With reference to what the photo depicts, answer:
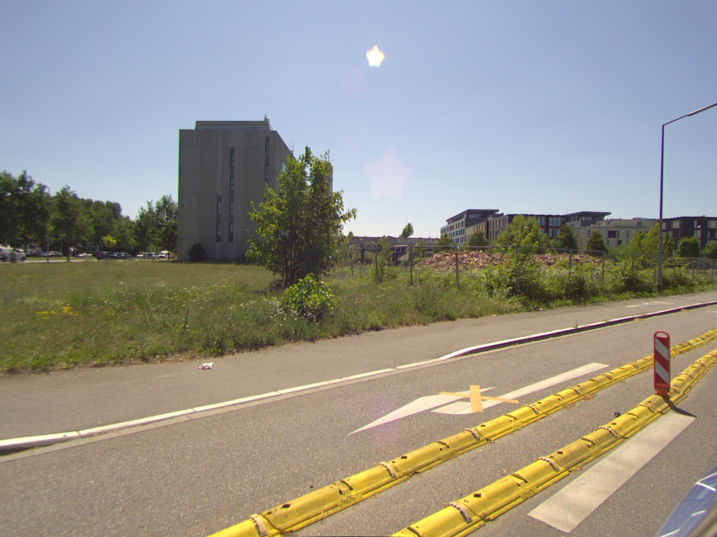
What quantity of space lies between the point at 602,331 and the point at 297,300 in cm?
690

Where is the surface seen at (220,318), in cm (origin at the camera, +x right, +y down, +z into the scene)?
(-264, 93, 851)

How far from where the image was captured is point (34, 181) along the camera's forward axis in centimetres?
5156

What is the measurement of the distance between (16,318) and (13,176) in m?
54.9

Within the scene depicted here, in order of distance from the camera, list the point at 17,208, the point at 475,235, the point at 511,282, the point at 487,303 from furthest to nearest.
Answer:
the point at 475,235, the point at 17,208, the point at 511,282, the point at 487,303

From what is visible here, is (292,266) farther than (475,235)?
No

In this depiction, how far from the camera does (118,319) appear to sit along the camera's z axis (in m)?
9.08

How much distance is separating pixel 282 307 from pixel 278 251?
23.9 ft

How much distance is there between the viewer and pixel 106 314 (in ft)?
28.0

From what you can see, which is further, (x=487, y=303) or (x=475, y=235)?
(x=475, y=235)

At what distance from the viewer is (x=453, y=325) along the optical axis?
393 inches

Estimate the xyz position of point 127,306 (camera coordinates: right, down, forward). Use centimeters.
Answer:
(-535, 84, 1024)

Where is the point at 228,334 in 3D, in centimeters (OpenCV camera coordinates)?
(-217, 106, 738)

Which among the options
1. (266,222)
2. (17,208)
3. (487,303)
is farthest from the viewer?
(17,208)

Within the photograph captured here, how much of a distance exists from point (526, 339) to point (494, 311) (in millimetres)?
3745

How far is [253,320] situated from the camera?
27.6ft

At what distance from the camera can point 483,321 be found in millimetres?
10827

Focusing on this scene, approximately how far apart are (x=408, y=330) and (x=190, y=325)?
169 inches

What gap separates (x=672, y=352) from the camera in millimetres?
7574

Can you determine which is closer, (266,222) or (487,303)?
(487,303)

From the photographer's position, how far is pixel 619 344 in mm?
8495

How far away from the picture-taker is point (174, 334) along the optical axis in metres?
7.37

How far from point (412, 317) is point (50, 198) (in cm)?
5833
